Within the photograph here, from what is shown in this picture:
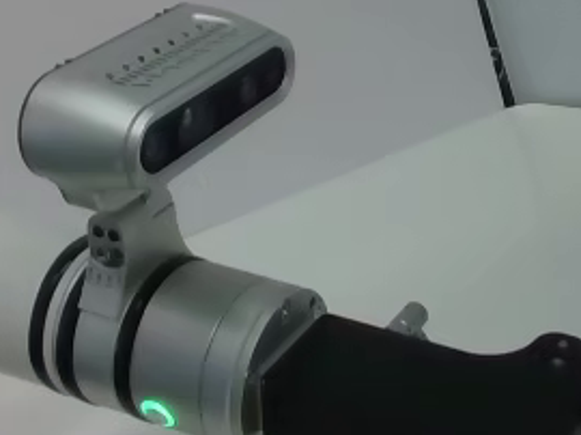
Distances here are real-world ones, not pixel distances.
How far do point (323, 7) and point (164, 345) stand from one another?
0.566 m

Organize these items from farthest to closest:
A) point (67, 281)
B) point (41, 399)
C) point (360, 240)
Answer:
point (360, 240) → point (41, 399) → point (67, 281)

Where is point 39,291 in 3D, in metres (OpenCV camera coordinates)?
(-0.083, 0.025, 0.450)

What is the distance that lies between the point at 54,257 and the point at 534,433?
7.03 inches

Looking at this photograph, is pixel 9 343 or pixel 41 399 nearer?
pixel 9 343

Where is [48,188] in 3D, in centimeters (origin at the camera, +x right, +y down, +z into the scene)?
(-16.2, -2.0, 90.6)

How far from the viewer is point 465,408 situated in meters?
0.383

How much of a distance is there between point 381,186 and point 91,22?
0.226m

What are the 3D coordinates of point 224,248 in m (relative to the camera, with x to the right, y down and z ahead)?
(-0.044, 0.021, 0.888)

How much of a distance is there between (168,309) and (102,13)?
1.657 feet

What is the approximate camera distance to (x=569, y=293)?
627 mm

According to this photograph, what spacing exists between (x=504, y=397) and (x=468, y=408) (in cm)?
1.1

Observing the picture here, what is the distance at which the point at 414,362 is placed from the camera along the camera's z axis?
1.310 feet

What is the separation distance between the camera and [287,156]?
961 mm

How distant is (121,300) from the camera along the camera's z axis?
43.1 centimetres

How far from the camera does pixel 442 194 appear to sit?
2.805 feet

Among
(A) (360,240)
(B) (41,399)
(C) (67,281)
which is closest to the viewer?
(C) (67,281)

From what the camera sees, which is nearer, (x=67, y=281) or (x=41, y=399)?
(x=67, y=281)

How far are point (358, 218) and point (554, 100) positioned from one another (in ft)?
0.698

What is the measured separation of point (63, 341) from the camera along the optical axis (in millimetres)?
443

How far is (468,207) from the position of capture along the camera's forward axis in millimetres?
807

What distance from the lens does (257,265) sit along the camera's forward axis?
82.8 centimetres
